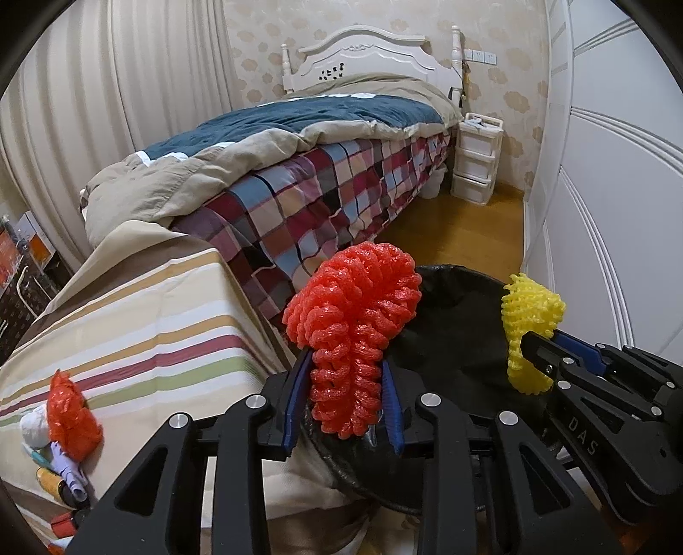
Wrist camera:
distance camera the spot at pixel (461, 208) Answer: Approx. 1.486 metres
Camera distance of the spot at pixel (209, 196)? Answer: Approx. 0.371 metres
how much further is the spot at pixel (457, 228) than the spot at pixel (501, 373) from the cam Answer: Approx. 1.068 metres
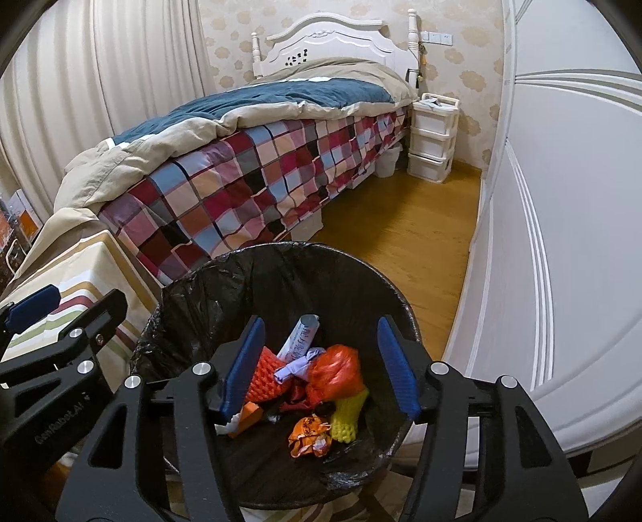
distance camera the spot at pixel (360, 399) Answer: Approx. 0.223 metres
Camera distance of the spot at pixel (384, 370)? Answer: Approx. 0.217 metres
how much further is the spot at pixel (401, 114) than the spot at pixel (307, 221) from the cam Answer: Approx. 0.190 metres
